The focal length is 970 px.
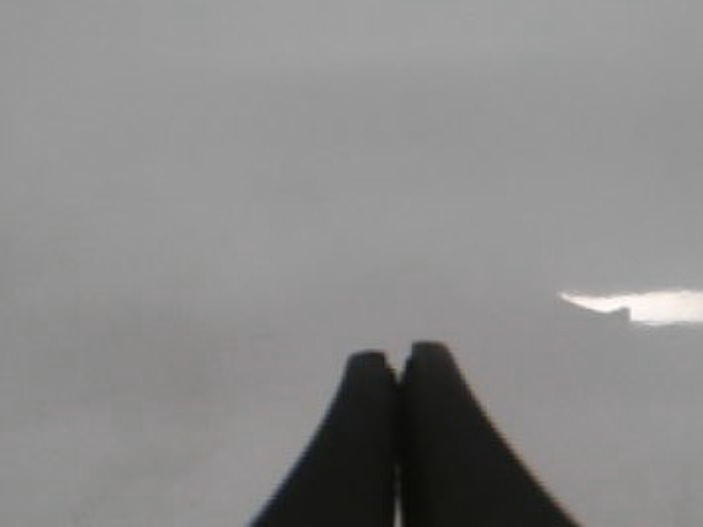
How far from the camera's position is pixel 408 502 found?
0.312ft

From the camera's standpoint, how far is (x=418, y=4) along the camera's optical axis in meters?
0.28

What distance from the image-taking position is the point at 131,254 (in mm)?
298

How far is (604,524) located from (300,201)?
0.13 m

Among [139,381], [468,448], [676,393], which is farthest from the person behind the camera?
[139,381]

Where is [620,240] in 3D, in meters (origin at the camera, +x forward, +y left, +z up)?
(0.276, -0.078, 0.006)

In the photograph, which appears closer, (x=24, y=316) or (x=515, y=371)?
(x=515, y=371)

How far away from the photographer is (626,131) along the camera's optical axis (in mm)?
274

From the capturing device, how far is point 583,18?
0.27 meters

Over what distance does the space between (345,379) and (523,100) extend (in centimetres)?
18.9

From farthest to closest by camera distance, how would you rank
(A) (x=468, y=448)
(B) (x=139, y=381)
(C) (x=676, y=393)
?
1. (B) (x=139, y=381)
2. (C) (x=676, y=393)
3. (A) (x=468, y=448)

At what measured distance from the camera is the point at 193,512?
0.30m

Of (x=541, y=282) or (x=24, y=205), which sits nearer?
(x=541, y=282)

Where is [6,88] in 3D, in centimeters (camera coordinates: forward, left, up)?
(30.0, 10.5, 5.4)

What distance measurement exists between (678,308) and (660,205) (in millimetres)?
30

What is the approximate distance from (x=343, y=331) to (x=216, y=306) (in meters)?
0.04

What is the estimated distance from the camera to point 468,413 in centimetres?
9.8

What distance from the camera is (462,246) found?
0.928 ft

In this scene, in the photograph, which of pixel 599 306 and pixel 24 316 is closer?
pixel 599 306

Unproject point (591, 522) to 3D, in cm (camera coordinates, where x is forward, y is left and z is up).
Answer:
(28.3, -6.8, -7.3)

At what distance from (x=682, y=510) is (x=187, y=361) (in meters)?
0.15

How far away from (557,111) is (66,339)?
0.16 metres

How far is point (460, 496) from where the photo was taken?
0.08 metres
